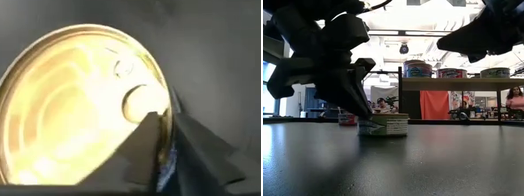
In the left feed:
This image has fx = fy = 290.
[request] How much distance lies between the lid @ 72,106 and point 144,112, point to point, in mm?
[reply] 35
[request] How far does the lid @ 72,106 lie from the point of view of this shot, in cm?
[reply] 13.3
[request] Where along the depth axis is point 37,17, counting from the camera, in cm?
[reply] 17.1
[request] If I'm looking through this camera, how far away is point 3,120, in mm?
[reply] 140
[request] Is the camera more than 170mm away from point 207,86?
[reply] No
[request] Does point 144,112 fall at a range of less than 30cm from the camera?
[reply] Yes
